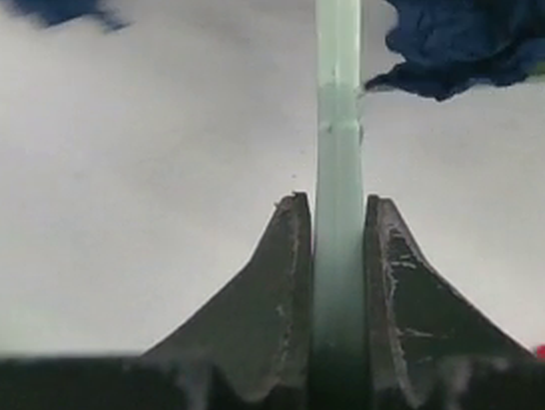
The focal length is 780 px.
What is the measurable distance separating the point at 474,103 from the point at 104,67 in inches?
6.74

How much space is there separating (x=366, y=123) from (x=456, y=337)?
282 millimetres

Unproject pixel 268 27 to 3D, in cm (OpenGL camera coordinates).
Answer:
(-0.2, 8.1, -35.1)

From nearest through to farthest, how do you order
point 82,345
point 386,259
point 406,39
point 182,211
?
1. point 386,259
2. point 406,39
3. point 182,211
4. point 82,345

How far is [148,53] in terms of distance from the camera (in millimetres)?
360

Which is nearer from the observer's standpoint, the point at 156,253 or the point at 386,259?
the point at 386,259

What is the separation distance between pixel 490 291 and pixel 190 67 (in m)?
0.18

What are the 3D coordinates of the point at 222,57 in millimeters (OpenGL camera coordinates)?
(-23, 68, -357)

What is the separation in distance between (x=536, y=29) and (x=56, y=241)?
0.24 metres

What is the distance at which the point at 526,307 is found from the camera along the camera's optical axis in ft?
1.23

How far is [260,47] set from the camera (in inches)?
13.93

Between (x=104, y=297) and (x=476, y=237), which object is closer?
(x=476, y=237)

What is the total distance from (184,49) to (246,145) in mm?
53

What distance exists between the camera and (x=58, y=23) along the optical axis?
360 millimetres

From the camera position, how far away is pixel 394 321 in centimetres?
8.7

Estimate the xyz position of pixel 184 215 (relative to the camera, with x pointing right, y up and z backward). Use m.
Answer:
(-0.041, -0.004, -0.379)

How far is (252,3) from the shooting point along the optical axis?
1.144 feet

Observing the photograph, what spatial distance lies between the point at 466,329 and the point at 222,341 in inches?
1.01

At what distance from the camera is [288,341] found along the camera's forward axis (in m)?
0.08

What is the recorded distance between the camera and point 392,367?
7.2cm

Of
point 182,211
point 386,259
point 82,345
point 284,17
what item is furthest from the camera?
point 82,345

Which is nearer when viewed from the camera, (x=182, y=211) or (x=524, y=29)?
(x=524, y=29)

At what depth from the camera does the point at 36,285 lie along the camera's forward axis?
15.61 inches
